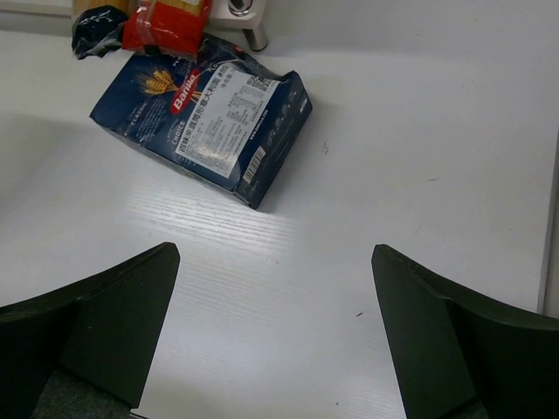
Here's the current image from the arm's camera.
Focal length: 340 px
1. Depth estimate for the spot at x=383, y=162, please.
A: 85.2 cm
B: 56.8 cm
C: 25.2 cm
D: 37.8 cm
D: 37.8 cm
2. Need to know if the spot at x=505, y=386 is further from the camera than the spot at x=533, y=293.
A: No
B: Yes
A: No
3. Could you check which is nearer to the camera, the spot at x=70, y=299 or the spot at x=332, y=343?
A: the spot at x=70, y=299
B: the spot at x=332, y=343
A: the spot at x=70, y=299
4. Guess how far the spot at x=431, y=80 is from the lens.
A: 140.9 cm
B: 59.3 cm
C: 91.4 cm
D: 38.5 cm
D: 38.5 cm
5. please estimate depth for the spot at x=479, y=168
A: 7.5 cm
B: 36.0 cm
C: 16.4 cm
D: 78.8 cm
B: 36.0 cm
6. Any idea how far the spot at x=383, y=162 is from the spot at x=431, y=80?
A: 17.7 cm
B: 11.0 cm
B: 11.0 cm
